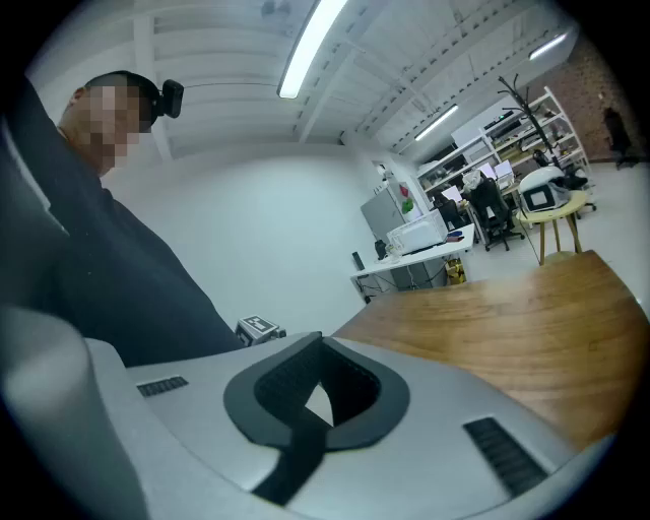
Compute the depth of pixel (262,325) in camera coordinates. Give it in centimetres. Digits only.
28.6
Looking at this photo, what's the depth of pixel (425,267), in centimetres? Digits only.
164.6
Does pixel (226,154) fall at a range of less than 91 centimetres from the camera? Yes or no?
no
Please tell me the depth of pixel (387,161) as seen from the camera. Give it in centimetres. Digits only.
255.5
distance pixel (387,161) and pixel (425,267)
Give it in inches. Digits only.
85.6
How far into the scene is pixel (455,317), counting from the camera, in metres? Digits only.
0.390
